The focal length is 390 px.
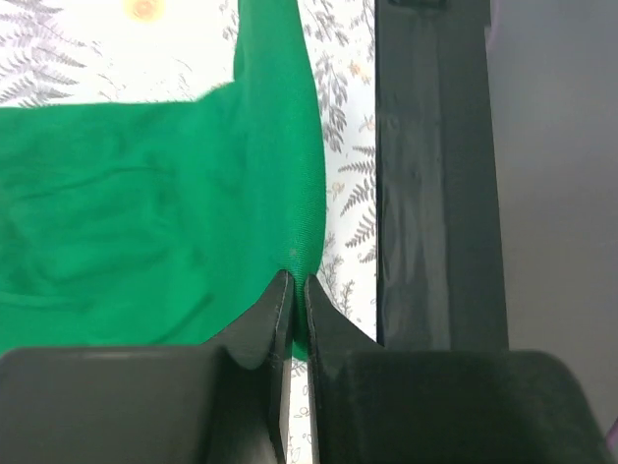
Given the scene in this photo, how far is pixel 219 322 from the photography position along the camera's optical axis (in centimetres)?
31.8

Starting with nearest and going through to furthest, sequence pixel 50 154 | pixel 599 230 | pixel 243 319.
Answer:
pixel 243 319
pixel 50 154
pixel 599 230

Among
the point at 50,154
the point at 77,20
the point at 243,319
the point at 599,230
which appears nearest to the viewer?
the point at 243,319

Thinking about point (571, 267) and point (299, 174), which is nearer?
point (299, 174)

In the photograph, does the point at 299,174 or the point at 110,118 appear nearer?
the point at 299,174

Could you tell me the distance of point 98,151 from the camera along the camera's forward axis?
325mm

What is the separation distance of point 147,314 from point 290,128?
0.227 m

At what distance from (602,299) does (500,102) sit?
8.73 inches

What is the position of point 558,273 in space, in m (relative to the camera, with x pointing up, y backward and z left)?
(-0.041, -0.379, -0.244)

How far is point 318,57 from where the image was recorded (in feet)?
1.281

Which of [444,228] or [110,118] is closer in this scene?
[110,118]

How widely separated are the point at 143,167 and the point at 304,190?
0.230 m

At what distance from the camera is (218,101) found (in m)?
0.355

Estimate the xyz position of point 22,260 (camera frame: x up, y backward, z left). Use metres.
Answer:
(-0.022, -0.299, 0.229)

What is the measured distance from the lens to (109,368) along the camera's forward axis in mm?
32

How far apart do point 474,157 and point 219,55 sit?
273mm

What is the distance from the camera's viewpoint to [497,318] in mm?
362

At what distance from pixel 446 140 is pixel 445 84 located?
6.3 cm

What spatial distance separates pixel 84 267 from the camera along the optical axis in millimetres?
304

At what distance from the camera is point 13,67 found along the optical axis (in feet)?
1.140

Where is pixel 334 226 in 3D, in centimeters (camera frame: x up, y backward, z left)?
(0.5, -35.8, -2.3)

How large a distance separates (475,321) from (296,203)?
0.280m

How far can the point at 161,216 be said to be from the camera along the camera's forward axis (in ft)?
1.065
